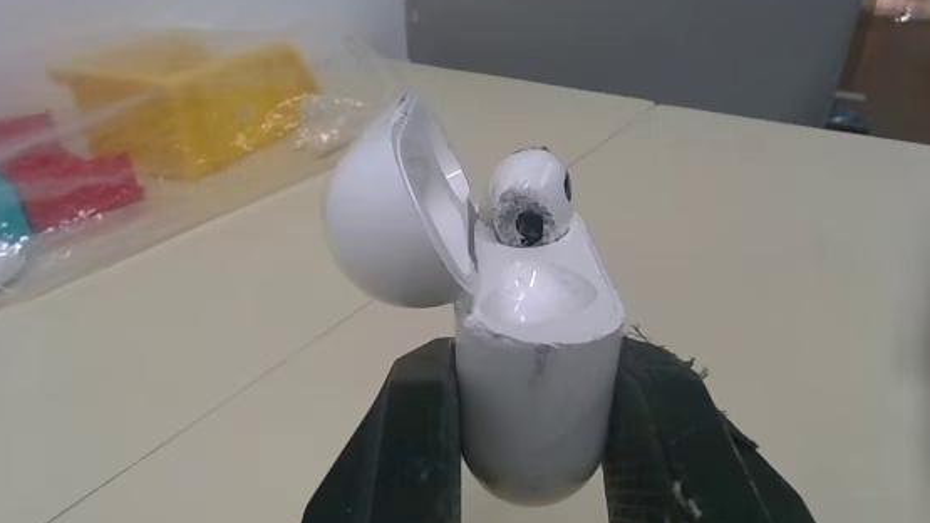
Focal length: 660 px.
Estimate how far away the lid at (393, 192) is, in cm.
7.9
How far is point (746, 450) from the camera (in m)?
0.07
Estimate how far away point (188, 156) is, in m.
0.47
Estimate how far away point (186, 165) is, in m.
0.47
